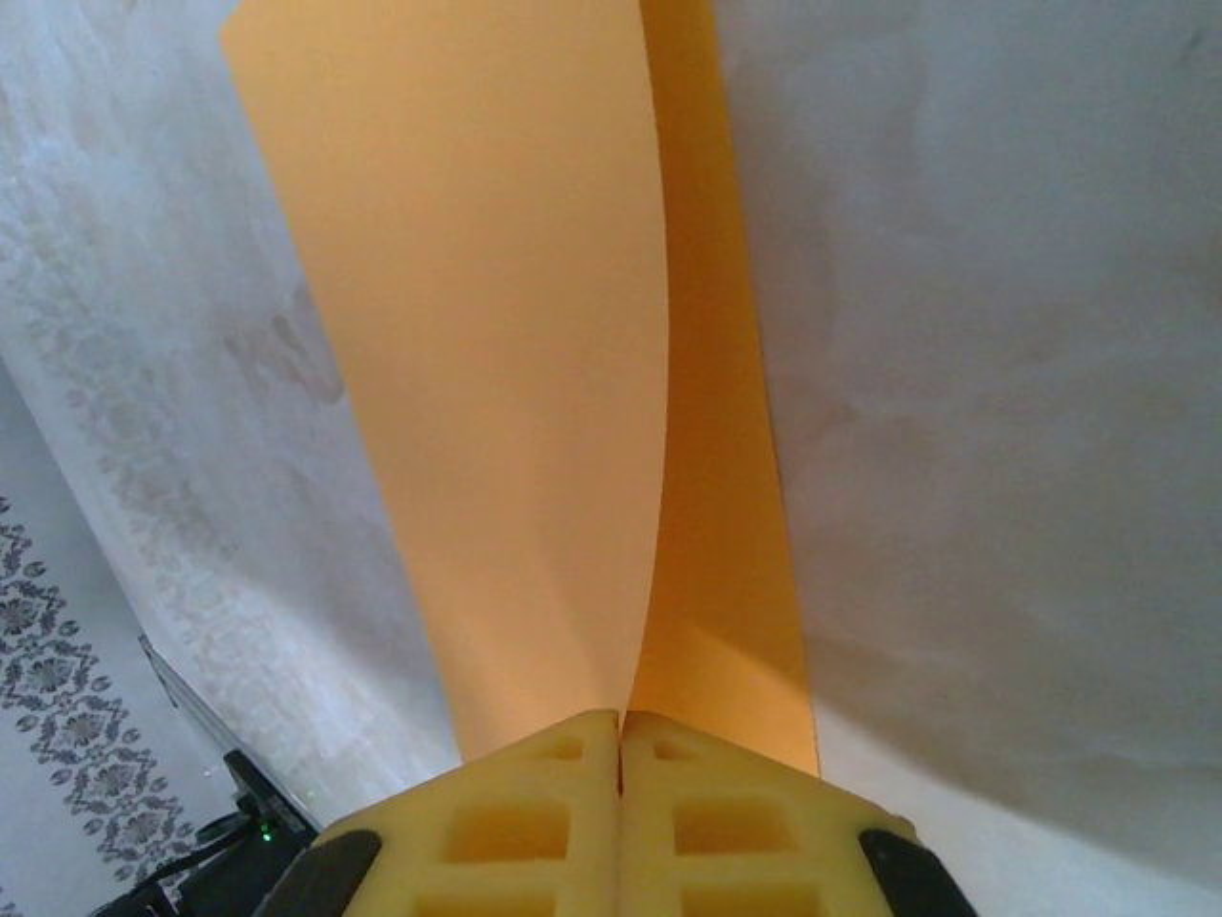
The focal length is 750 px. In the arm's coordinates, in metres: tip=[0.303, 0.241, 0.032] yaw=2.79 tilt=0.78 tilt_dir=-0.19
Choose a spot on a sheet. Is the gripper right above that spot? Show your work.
Sheet: pixel (497, 344)
Where the gripper would land: (712, 665)
Offset right in the picture ≈ -0.041 m
Offset up in the picture ≈ 0.036 m
Picture right, in the arm's axes = (cos(yaw), sin(yaw)) = (cos(2.79), sin(2.79)) = (-0.939, 0.344)
Picture up, in the arm's axes = (-sin(yaw), cos(yaw)) = (-0.344, -0.939)
Move = offset right · picture right + offset up · picture up = -0.041 · (-0.939, 0.344) + 0.036 · (-0.344, -0.939) = (0.026, -0.048) m
Goal = tip + move = (0.303, 0.241) + (0.026, -0.048) = (0.329, 0.193) m
Length of the move = √(0.026² + (-0.048)²) = 0.055 m
Lined up (within 0.02 m)? 0.055 ≥ 0.02, so no
